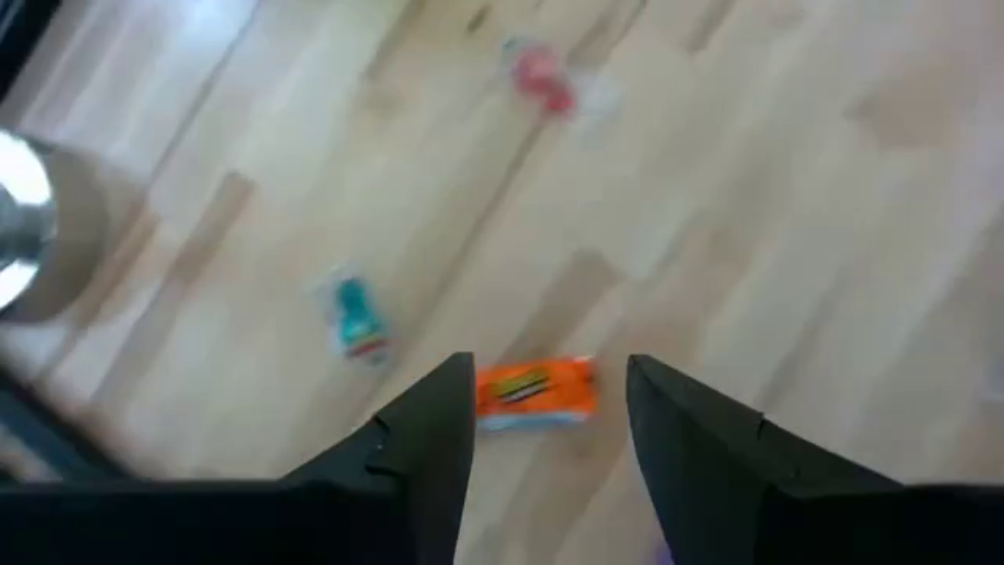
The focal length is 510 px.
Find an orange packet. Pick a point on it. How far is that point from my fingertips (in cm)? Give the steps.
Where the fingertips would meet: at (553, 376), depth ~ 11.0 cm
Orange packet: at (535, 390), depth ~ 28.3 cm
Ahead = object depth - fingertip depth = 28.3 - 11.0 = 17.3 cm
Right of the fingertips ~ 0.6 cm
Down from the fingertips ~ 3.8 cm
Distance = sqrt(ahead**2 + right**2 + down**2) = sqrt(17.3**2 + 0.6**2 + 3.8**2) = 17.7 cm
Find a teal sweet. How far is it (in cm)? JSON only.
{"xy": [360, 319], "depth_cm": 31.1}
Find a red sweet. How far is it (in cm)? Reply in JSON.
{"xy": [540, 79], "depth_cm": 30.7}
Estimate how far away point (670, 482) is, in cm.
8.4
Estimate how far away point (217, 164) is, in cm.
33.7
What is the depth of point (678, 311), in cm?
28.8
